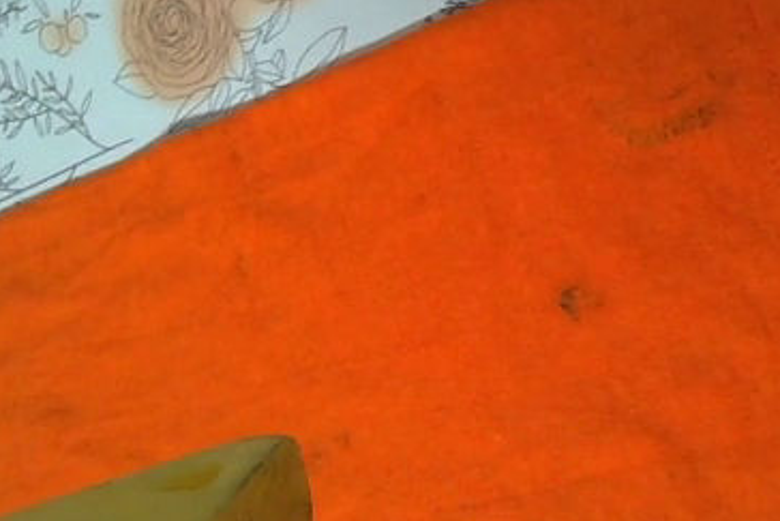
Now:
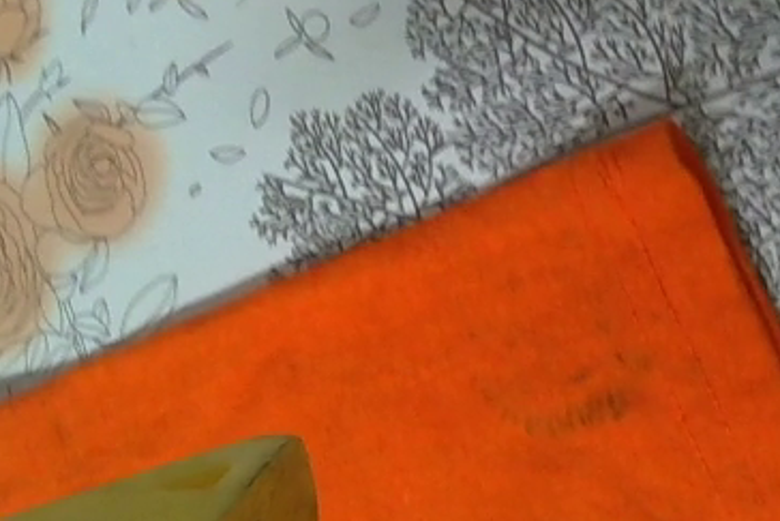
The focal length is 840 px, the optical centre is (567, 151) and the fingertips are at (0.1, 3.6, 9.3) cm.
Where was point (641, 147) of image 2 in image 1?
out of view
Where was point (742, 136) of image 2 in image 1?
out of view
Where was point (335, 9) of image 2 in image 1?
out of view
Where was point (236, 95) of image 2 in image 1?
out of view
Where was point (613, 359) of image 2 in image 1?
[705, 77]
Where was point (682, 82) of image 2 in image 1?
out of view
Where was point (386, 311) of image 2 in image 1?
[520, 48]
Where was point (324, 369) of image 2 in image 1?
[463, 98]
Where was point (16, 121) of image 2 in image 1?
out of view
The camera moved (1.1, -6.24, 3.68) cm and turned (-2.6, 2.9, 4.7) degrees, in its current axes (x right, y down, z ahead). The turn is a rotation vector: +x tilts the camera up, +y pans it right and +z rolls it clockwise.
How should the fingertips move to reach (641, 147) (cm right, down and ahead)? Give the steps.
Match in image 1: out of view, so can't triangulate
Depth by eye ~ 13.9 cm
Right of the camera = (x - centre x) * depth / focal length = (641 - 567) * 13.9 / 840 = 1.2 cm
Down from the camera = (y - centre y) * depth / focal length = (147 - 151) * 13.9 / 840 = -0.1 cm
Offset = (right, down, depth) - fingertips = (1.2, -0.1, 13.9) - (0.1, 3.6, 9.3) = (1.1, -3.7, 4.6) cm
Is that point where the fingertips would close? no
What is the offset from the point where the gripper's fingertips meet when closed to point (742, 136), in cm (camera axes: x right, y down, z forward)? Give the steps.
Match in image 1: out of view, so can't triangulate
Depth by eye ~ 13.9 cm
Right of the camera = (x - centre x) * depth / focal length = (742 - 567) * 13.9 / 840 = 2.9 cm
Down from the camera = (y - centre y) * depth / focal length = (136 - 151) * 13.9 / 840 = -0.2 cm
Offset = (right, down, depth) - fingertips = (2.9, -0.2, 13.9) - (0.1, 3.6, 9.3) = (2.8, -3.8, 4.6) cm
Is that point where the fingertips would close? no
